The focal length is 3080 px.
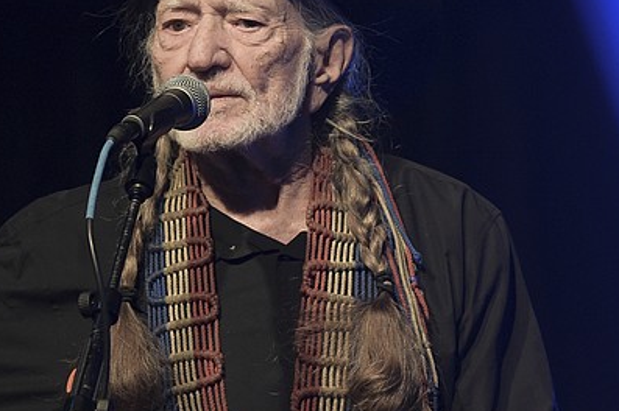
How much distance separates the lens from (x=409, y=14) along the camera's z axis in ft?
27.6

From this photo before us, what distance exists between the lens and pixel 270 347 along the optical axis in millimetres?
7753

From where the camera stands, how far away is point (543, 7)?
9.24 m

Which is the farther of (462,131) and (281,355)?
(462,131)

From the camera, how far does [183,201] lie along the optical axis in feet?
26.3

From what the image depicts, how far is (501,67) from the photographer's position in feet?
31.0

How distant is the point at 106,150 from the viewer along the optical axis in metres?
5.62

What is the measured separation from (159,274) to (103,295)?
2.18 metres

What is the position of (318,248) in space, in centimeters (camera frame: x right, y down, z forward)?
(2, 11, 780)

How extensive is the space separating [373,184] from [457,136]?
1.66 metres

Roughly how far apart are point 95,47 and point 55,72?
153 mm

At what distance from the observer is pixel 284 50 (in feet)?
25.7

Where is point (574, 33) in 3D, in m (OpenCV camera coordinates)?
(0.79, -0.51, 9.15)

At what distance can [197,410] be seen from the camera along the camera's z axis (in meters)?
7.51

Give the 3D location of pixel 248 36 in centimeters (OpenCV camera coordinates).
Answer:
(-15, -43, 775)

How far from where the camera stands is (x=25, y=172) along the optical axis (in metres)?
9.88

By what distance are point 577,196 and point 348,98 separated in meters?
1.18

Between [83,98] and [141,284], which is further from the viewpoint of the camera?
[83,98]

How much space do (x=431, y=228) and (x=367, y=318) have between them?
47cm

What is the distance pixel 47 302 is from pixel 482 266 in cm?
111
